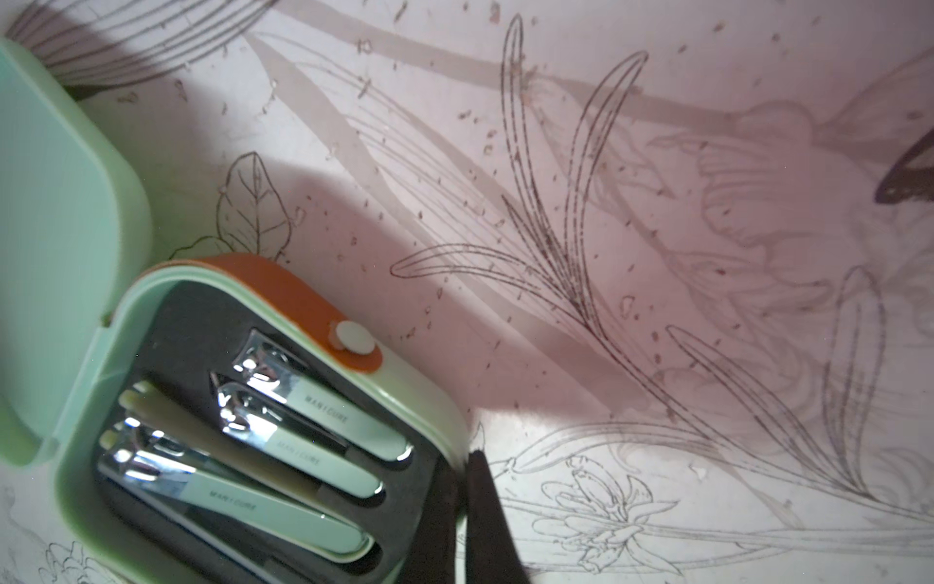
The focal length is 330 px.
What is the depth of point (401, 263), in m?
0.10
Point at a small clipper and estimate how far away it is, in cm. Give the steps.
Location: (270, 370)
Opposite edges: (242, 350), (394, 460)
Span in pixels = sqrt((394 - 242)^2 + (460 - 350)^2) = 188 px
Real span: about 5.2 cm
Distance = focal length * real span / span in pixels = 330 * 5.2 / 188 = 9.1 cm
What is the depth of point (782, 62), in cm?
7.2
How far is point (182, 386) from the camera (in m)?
0.10
